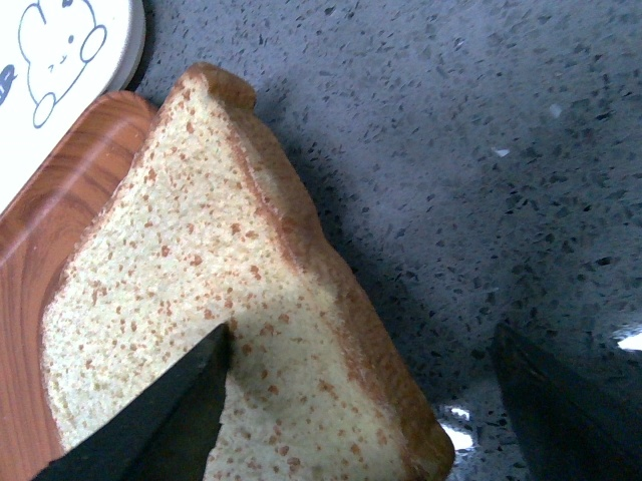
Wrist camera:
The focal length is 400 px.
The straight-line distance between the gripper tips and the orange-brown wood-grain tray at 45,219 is 173 mm.
